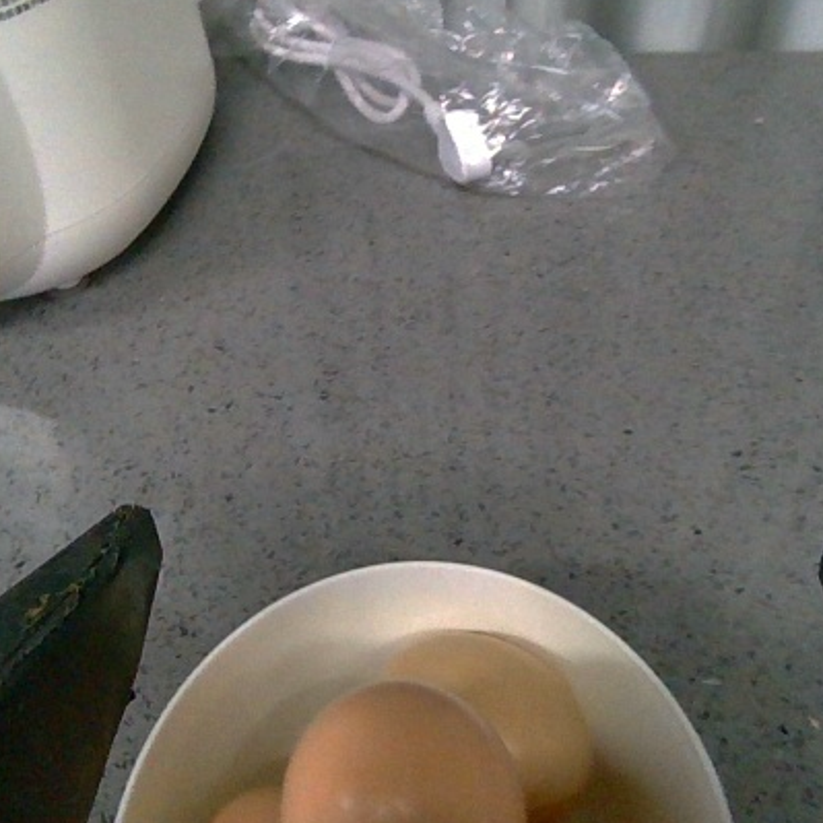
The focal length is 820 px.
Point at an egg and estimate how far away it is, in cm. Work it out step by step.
Position in the image: (394, 760)
Edge pixels: (291, 756), (508, 756)
Apparent size = 508 − 291 = 217 px
Real size ≈ 3.6 cm
Distance from the camera = focal length × real size ÷ apparent size = 820 × 3.6 ÷ 217 = 13.6 cm
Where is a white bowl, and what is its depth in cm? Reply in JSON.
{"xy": [225, 735], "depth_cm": 17.8}
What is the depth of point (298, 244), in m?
0.370
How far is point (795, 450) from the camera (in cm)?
27.1
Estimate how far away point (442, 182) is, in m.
0.402
